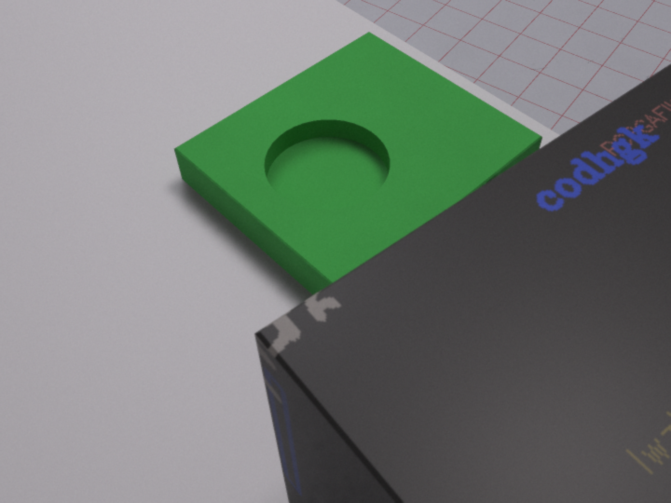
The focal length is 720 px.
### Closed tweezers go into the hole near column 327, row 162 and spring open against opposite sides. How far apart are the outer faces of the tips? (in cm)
4.3 cm

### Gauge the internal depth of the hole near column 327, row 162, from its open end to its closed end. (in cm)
0.8 cm

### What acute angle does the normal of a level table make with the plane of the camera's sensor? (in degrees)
52 deg

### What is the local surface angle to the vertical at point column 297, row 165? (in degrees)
90 deg

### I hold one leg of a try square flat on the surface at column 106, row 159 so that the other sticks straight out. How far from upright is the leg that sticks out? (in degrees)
0 deg

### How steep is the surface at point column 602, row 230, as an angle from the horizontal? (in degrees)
0 deg

